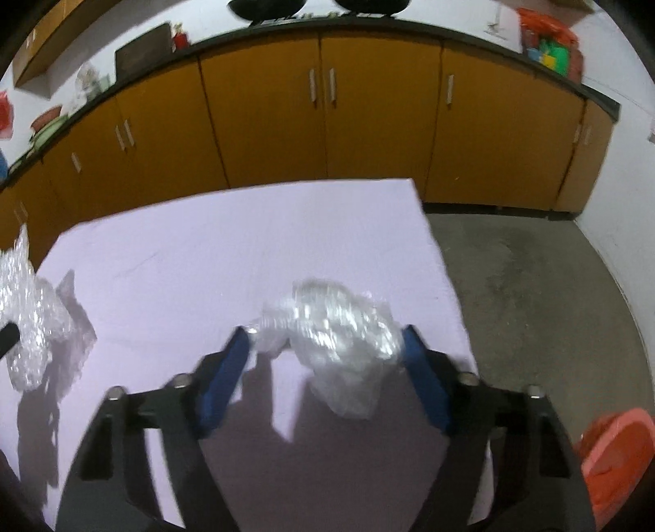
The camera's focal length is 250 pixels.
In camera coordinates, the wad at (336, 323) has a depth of 10.0 cm.
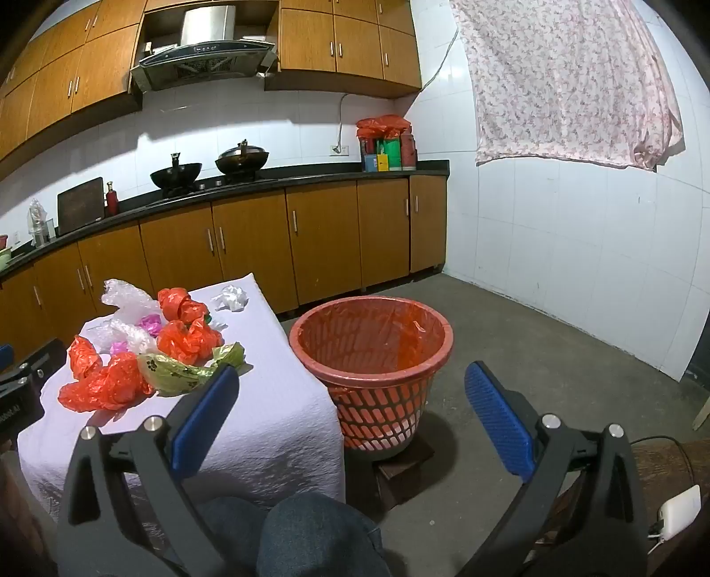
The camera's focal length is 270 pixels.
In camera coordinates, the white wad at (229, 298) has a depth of 54.6 cm.
